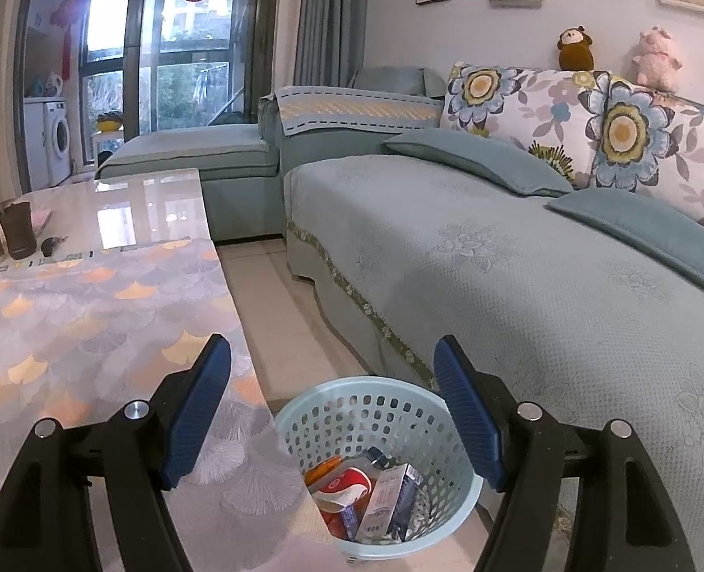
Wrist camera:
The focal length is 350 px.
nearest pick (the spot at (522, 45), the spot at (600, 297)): the spot at (600, 297)
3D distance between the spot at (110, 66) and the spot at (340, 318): 361.3 centimeters
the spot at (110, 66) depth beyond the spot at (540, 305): 193.5 centimeters
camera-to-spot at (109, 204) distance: 67.0 centimeters
